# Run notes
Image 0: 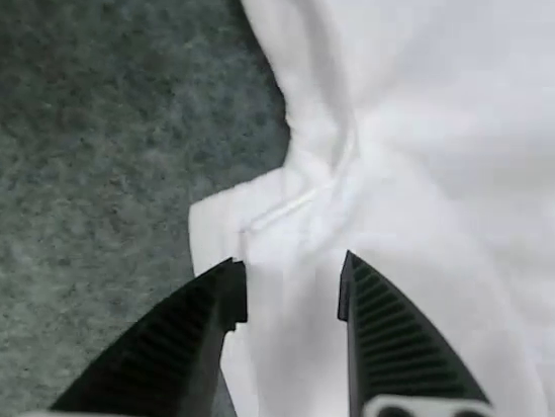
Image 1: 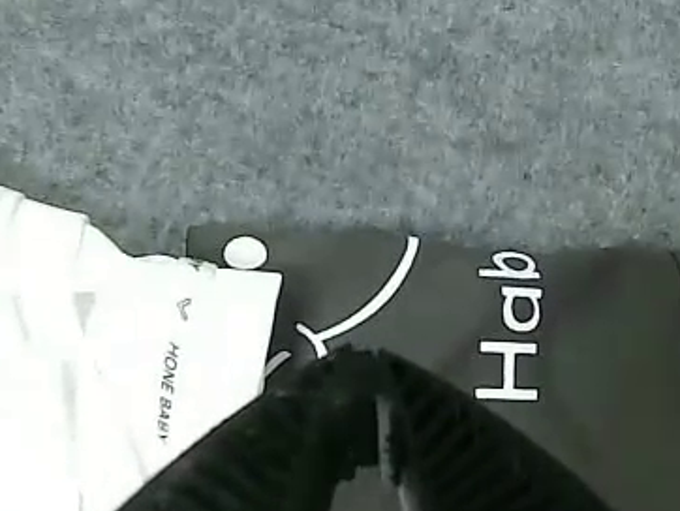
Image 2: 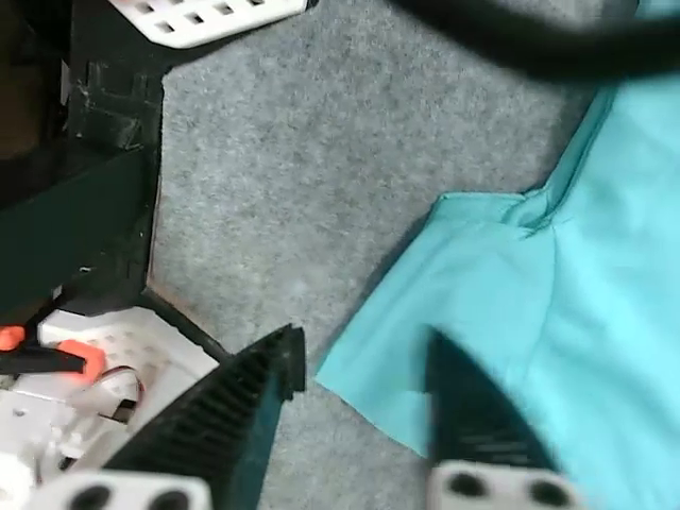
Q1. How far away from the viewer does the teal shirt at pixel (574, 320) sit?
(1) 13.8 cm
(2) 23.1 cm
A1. (2)

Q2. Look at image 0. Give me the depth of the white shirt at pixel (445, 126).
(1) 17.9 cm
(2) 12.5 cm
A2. (2)

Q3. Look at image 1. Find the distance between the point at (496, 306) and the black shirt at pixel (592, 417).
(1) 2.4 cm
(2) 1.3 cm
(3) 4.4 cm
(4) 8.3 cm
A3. (3)

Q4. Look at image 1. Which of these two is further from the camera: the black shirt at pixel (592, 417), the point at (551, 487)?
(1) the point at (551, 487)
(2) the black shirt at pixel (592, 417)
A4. (2)

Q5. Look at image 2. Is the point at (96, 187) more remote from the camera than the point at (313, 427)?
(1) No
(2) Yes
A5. (1)

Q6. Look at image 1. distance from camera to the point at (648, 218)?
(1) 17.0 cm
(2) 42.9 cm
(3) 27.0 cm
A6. (3)

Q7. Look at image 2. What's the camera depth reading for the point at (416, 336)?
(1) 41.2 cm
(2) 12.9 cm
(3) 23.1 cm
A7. (3)

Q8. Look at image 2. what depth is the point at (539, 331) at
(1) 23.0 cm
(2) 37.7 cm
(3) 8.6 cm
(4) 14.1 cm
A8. (1)

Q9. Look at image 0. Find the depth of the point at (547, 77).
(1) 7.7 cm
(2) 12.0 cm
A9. (2)

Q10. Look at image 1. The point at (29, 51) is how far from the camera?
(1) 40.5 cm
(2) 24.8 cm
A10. (2)

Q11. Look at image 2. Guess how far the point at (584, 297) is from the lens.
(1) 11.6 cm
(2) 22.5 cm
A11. (2)

